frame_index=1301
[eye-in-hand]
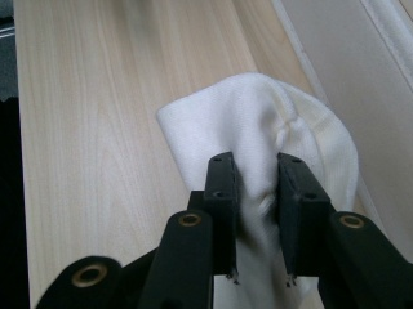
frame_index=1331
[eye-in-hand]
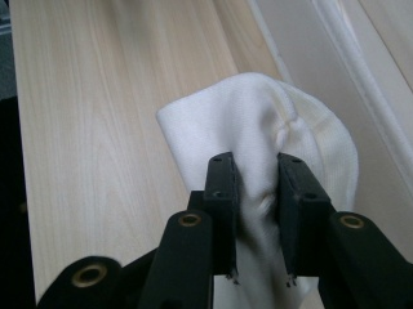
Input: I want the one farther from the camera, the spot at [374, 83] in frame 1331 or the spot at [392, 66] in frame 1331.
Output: Measured from the camera, the farther of the spot at [374, 83] in frame 1331 and the spot at [392, 66] in frame 1331 is the spot at [392, 66] in frame 1331.
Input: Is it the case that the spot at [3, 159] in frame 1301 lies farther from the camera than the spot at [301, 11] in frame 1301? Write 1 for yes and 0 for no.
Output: 1
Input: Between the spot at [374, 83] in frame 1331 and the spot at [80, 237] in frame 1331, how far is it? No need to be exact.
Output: The estimated distance from the spot at [374, 83] in frame 1331 to the spot at [80, 237] in frame 1331 is 9 inches.
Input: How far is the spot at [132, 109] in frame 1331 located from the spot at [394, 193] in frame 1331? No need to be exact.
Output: In the real scene, the spot at [132, 109] in frame 1331 and the spot at [394, 193] in frame 1331 are separated by 8 inches, point to point.
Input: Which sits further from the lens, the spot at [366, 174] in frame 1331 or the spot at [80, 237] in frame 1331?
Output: Measured from the camera, the farther of the spot at [80, 237] in frame 1331 and the spot at [366, 174] in frame 1331 is the spot at [80, 237] in frame 1331.
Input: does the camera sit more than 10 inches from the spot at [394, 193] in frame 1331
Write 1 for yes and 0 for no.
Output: 0
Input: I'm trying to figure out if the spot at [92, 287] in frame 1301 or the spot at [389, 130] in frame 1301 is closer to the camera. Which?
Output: Of the two, the spot at [92, 287] in frame 1301 and the spot at [389, 130] in frame 1301, the one nearest the camera is the spot at [92, 287] in frame 1301.
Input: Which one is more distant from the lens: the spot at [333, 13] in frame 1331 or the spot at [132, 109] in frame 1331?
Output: Of the spot at [333, 13] in frame 1331 and the spot at [132, 109] in frame 1331, the more remote from the camera is the spot at [132, 109] in frame 1331.
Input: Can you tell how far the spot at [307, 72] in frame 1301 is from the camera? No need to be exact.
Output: Along the camera's viewing axis, the spot at [307, 72] in frame 1301 is 9 inches out.
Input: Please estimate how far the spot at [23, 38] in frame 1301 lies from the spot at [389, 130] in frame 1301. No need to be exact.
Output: The spot at [23, 38] in frame 1301 and the spot at [389, 130] in frame 1301 sit about 13 inches from each other.
